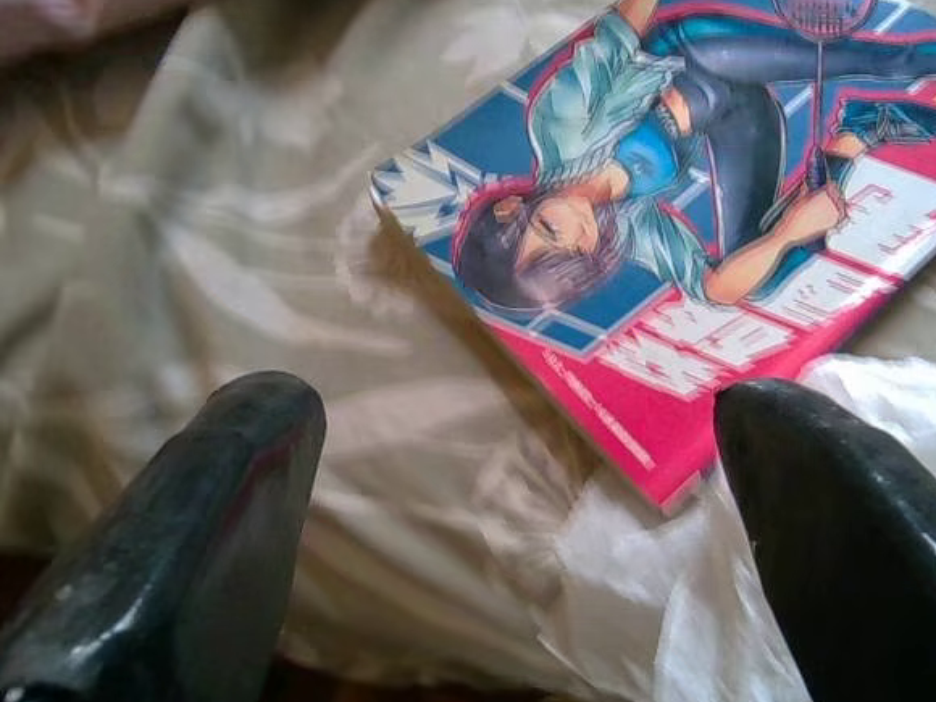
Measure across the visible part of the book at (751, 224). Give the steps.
Actual size ≈ 15.2 cm
Endpoints: (570, 37), (853, 330)
Size in the image = √((853 − 570)² + (330 − 37)²) = 407 px
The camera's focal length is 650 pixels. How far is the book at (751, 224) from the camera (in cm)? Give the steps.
Depth = focal length × actual size / size in the image = 650 × 15.2 / 407 = 24.3 cm
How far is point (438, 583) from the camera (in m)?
0.226
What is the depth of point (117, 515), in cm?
6.1
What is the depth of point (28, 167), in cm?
28.4
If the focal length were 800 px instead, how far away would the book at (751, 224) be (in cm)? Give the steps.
Depth = focal length × actual size / size in the image = 800 × 15.2 / 407 = 29.9 cm
